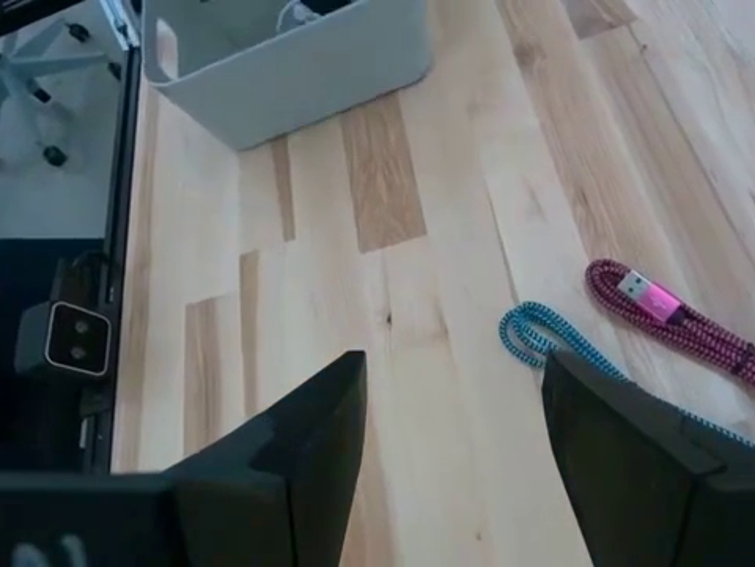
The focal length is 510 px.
Which way and how far, on each of its three axes, should the hand travel to reach the grey bin at pixel column 291, row 63?
Options: right by 3.5 inches, down by 3.0 inches and forward by 10.9 inches | left by 3.5 inches, down by 3.0 inches and forward by 10.9 inches | right by 3.5 inches, up by 3.0 inches and forward by 10.9 inches | left by 3.5 inches, up by 3.0 inches and forward by 10.9 inches
left by 3.5 inches, up by 3.0 inches and forward by 10.9 inches
